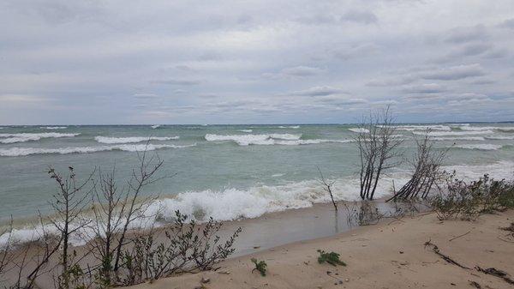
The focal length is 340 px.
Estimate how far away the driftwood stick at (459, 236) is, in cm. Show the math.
Edge pixels: (448, 240), (471, 231)
True size ≈ 36.3 cm
Size in pixels = √((471 − 448)² + (240 − 231)²) = 25 px
Depth = focal length × true size / size in pixels = 340 × 36.3 / 25 = 493.7 cm
